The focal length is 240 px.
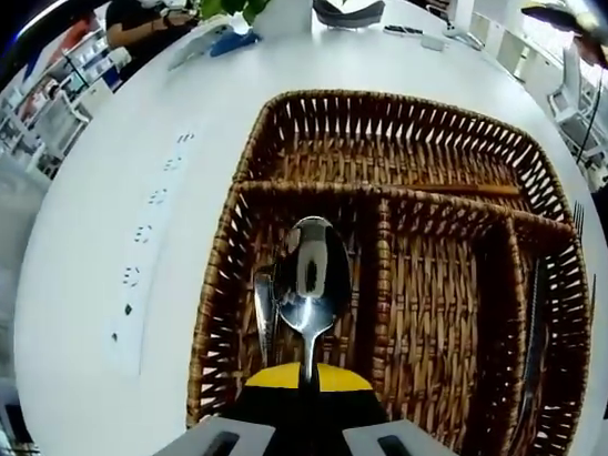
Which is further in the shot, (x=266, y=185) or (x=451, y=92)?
(x=451, y=92)

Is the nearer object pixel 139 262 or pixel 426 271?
pixel 426 271

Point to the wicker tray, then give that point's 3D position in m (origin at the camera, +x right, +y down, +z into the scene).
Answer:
[220, 295], at (-0.044, 0.034, 0.113)

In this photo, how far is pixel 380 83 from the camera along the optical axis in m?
0.252

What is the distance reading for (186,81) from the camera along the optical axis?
0.352 meters

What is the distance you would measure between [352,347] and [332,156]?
0.473 ft

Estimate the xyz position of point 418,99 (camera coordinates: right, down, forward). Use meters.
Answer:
(0.089, -0.104, 0.149)

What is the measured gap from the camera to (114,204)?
0.225m

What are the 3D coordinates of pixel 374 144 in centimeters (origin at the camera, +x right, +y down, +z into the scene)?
(6.0, -7.3, 18.8)

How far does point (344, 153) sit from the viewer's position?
188 mm

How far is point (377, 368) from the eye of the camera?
86 mm

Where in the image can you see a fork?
(578, 220)

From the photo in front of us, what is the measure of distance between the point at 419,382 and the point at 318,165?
172mm

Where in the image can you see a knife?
[535, 340]

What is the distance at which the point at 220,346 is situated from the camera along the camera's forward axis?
111 mm

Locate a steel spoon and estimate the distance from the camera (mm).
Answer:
(311, 279), 108 mm

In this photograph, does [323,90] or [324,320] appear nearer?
[324,320]

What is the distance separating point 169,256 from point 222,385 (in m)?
0.117

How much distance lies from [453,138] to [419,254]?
0.391ft

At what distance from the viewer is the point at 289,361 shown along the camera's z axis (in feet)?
0.405

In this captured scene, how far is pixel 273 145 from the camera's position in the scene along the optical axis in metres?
0.180
